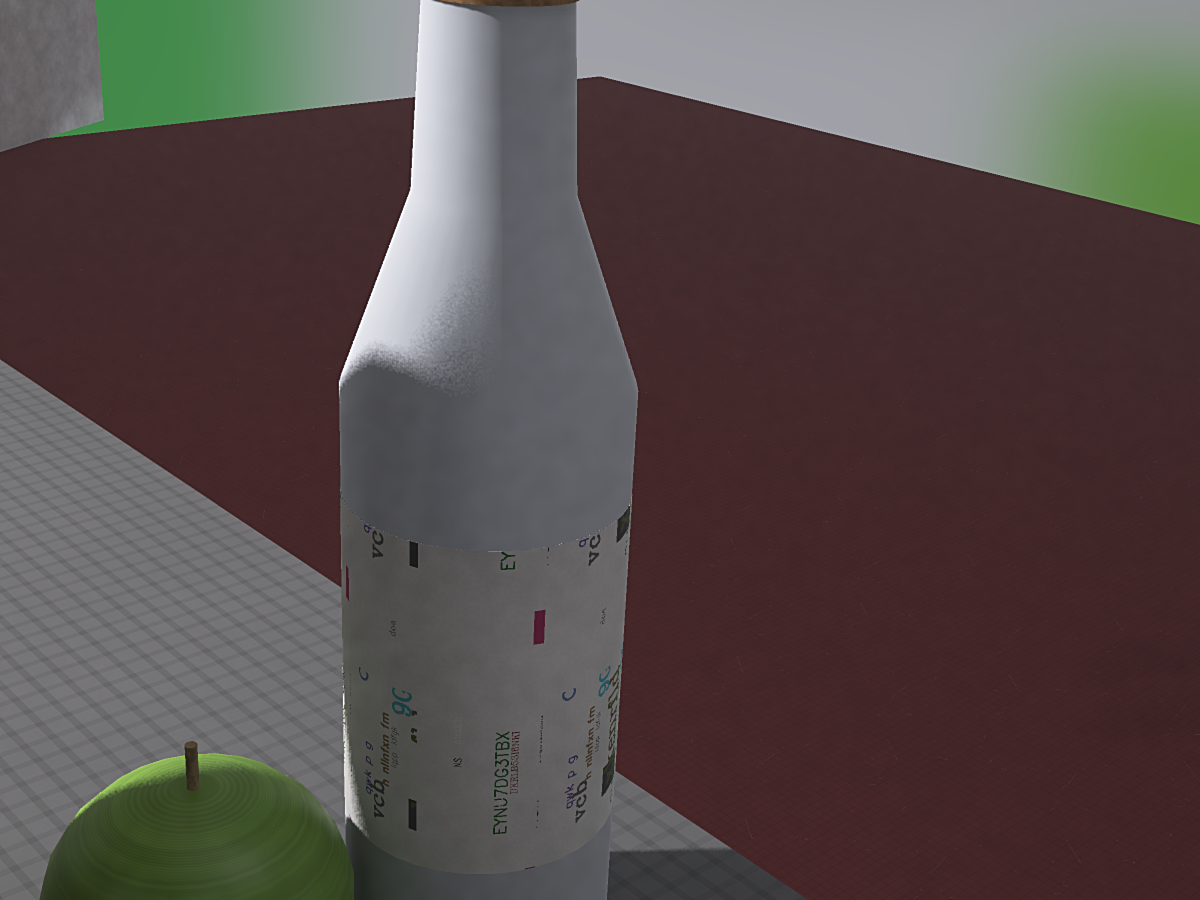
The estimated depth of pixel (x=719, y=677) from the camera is 2.22 m.
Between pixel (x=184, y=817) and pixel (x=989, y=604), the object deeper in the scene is pixel (x=989, y=604).
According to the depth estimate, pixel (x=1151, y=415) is 3.22 m from the camera.
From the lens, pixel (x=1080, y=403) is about 3.27 m away.
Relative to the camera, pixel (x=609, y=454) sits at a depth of 0.32 m.
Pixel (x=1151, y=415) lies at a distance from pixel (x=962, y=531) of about 0.76 m.
